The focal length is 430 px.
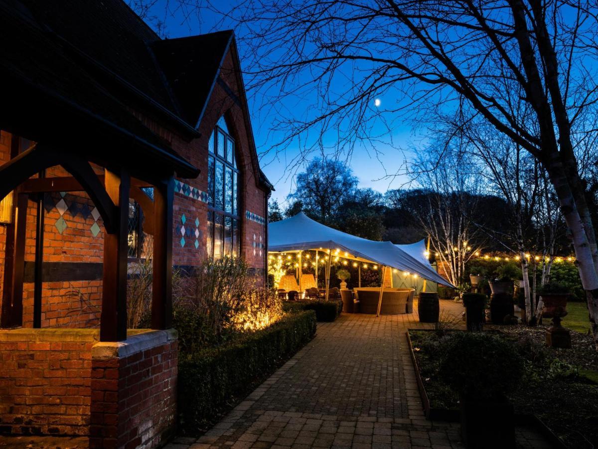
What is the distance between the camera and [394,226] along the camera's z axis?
35688 mm

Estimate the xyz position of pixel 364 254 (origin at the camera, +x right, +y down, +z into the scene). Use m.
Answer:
(2.06, 0.93, 13.41)

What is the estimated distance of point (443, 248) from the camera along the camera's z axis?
23.8m

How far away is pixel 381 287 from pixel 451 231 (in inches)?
369

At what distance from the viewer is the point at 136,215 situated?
652 cm

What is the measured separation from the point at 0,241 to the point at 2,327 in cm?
84

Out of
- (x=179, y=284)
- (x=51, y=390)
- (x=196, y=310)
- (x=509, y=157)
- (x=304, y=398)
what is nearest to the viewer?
(x=51, y=390)

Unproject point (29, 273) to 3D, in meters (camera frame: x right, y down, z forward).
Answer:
(-2.73, 0.49, 4.31)

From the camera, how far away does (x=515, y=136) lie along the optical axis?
3.87 metres

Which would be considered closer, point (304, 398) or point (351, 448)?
point (351, 448)

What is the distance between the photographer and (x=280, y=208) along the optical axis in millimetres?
32781

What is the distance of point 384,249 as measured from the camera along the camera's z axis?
1384 centimetres

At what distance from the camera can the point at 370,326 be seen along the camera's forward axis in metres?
11.9

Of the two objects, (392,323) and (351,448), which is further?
(392,323)

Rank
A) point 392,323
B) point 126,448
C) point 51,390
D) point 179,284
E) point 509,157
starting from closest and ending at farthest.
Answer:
point 126,448 → point 51,390 → point 179,284 → point 509,157 → point 392,323

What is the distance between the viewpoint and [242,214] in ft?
36.8

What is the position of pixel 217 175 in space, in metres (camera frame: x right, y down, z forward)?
(-1.90, -1.13, 9.88)

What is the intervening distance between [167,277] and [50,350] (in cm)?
118

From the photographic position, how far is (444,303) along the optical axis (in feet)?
65.8

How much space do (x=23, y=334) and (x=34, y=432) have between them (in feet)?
2.86

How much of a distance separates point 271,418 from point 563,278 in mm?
20681

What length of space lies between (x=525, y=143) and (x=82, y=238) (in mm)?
4908

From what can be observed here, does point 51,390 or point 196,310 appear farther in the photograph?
point 196,310
